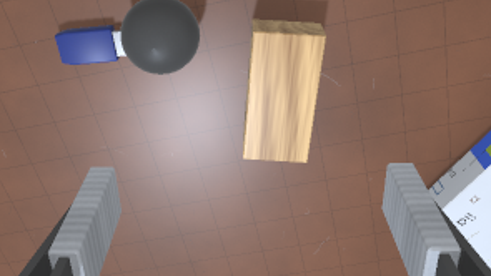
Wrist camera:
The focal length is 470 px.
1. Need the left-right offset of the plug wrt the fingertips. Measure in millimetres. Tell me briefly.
It comes to 85 mm left.
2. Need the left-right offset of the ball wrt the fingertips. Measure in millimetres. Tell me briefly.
It comes to 40 mm left.
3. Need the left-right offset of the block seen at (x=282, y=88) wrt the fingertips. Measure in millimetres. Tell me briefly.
It comes to 19 mm right.
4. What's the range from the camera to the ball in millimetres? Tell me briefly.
220 mm, roughly.
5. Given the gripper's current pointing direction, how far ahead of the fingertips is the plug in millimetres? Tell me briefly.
About 140 mm, forward only.
